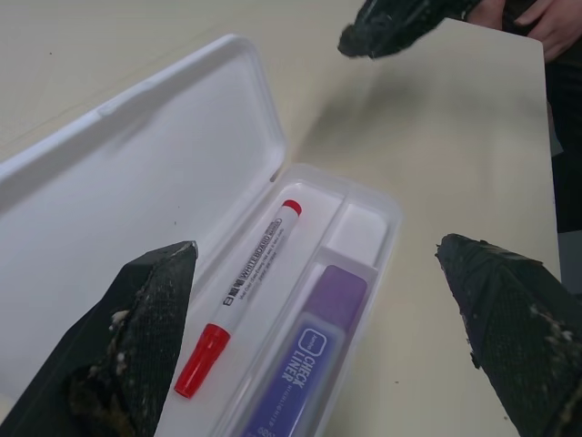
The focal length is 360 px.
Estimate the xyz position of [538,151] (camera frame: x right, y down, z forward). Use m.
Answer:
(0.228, -0.064, 0.323)

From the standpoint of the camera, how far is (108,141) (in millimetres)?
148

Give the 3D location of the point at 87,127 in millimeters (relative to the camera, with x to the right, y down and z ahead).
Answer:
(-79, -37, 140)

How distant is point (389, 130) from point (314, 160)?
86 mm

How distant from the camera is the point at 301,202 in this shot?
0.25 metres

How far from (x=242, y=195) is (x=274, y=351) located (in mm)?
98

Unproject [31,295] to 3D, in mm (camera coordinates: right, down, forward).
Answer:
(-95, 27, 132)

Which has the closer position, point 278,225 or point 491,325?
point 491,325

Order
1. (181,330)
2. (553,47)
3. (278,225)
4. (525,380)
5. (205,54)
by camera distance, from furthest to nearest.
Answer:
(553,47) > (278,225) > (205,54) > (181,330) > (525,380)

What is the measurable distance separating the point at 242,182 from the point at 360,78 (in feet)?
0.74

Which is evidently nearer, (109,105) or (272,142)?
(109,105)

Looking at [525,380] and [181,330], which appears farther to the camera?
[181,330]

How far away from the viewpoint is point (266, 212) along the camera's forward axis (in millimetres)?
241

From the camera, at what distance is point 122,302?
0.219 feet

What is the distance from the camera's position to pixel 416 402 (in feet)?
0.57

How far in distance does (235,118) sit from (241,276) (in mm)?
93

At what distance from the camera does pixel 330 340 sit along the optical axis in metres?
0.18

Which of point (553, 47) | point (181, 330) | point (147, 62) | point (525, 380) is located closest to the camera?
point (525, 380)

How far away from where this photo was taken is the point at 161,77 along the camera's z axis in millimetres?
164

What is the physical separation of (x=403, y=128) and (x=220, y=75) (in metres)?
0.19

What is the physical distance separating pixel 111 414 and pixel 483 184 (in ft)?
0.98

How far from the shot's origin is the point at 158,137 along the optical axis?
0.555ft

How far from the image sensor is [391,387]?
0.18 m
